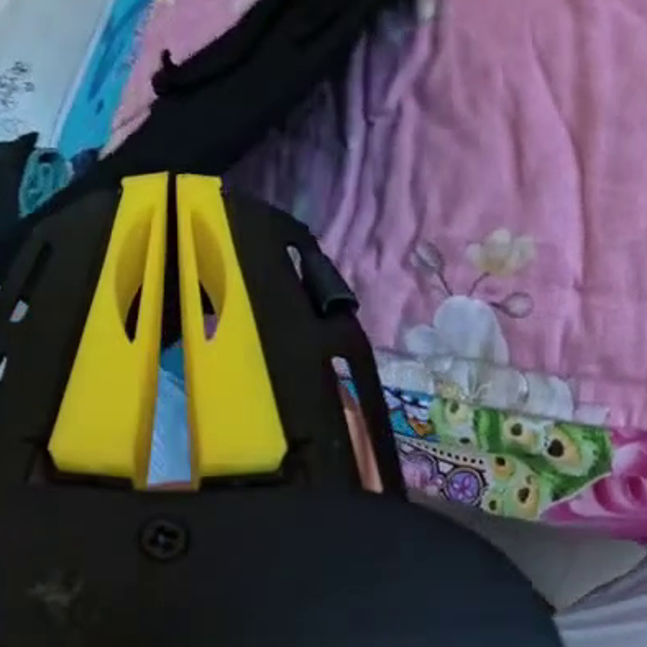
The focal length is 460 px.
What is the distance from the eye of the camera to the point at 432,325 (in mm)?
288

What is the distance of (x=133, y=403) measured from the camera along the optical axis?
0.220 feet

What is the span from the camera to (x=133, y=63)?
2.968 feet

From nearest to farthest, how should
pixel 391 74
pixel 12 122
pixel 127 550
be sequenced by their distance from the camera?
pixel 127 550
pixel 391 74
pixel 12 122

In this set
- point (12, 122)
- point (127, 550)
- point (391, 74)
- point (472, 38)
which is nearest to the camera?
point (127, 550)

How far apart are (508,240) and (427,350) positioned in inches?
3.15

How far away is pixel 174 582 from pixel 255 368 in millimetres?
36

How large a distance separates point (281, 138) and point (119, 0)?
1.31 metres

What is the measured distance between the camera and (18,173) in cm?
73.1

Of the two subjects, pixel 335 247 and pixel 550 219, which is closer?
pixel 550 219

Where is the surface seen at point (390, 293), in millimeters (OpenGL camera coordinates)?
(44, 19, -311)

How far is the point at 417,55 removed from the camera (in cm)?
31.4

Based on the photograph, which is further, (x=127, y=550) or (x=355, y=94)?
(x=355, y=94)

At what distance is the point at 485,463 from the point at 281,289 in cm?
25.5

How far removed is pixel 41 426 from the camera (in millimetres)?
60

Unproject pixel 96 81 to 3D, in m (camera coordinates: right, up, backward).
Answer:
(-0.666, 0.716, -1.122)

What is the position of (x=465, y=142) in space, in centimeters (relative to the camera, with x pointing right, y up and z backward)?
(9.5, 10.7, -27.9)

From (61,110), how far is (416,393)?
1395mm

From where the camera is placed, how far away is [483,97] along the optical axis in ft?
0.89

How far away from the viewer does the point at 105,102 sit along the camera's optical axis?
97.3cm

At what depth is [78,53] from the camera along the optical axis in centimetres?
115.3

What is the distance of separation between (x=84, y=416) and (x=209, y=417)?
0.02 metres

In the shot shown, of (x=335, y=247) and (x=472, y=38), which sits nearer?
(x=472, y=38)
